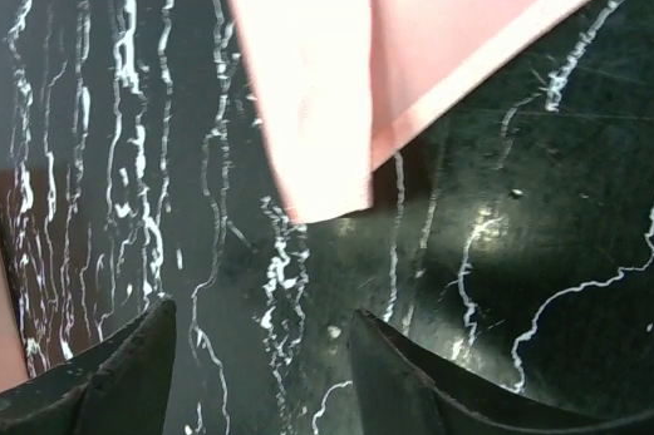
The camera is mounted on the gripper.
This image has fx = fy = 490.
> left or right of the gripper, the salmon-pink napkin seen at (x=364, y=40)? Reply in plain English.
Pretty sure it's right.
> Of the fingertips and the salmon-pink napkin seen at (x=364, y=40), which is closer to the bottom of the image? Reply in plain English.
The fingertips are closer to the bottom edge than the salmon-pink napkin seen at (x=364, y=40).
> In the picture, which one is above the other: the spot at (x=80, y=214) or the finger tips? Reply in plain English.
The spot at (x=80, y=214) appears above the finger tips in the picture.
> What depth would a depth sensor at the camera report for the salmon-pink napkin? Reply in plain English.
Estimated at 15.4 centimeters.
